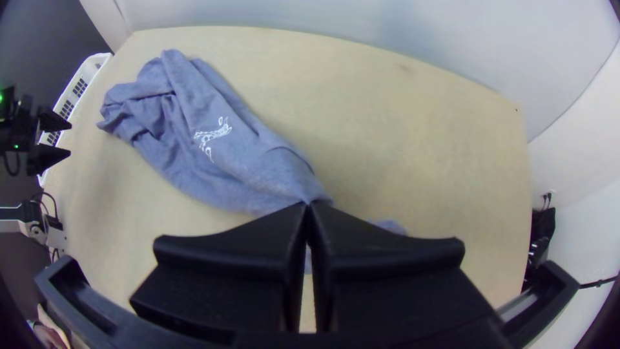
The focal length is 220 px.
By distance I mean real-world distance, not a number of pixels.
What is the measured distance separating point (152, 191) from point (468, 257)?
0.495m

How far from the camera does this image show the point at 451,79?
0.363 meters

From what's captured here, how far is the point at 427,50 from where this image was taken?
0.468m

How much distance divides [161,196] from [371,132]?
0.341 metres

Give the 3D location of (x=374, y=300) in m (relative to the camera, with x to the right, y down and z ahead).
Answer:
(0.013, 0.031, 0.036)

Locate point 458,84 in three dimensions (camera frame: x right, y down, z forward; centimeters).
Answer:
(29.3, -12.7, 35.7)

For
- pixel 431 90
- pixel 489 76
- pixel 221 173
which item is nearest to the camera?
pixel 221 173

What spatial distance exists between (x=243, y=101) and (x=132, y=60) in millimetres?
461

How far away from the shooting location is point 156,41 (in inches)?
18.96

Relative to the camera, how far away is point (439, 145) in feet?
0.994

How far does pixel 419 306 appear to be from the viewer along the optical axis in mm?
32

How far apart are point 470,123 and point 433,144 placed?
10.2 centimetres

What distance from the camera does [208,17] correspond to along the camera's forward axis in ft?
1.916

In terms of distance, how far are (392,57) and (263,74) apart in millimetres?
248

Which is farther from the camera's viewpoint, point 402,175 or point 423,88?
point 423,88

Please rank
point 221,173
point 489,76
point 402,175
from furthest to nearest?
point 489,76 > point 402,175 > point 221,173

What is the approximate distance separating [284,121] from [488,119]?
0.380 meters

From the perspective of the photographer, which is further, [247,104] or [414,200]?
[247,104]

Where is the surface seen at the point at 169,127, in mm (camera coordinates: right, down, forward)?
(-237, -34, 318)

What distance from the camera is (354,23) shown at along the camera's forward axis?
19.14 inches

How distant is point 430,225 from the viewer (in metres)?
0.254

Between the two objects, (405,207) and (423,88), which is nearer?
(405,207)

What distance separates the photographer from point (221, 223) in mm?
252
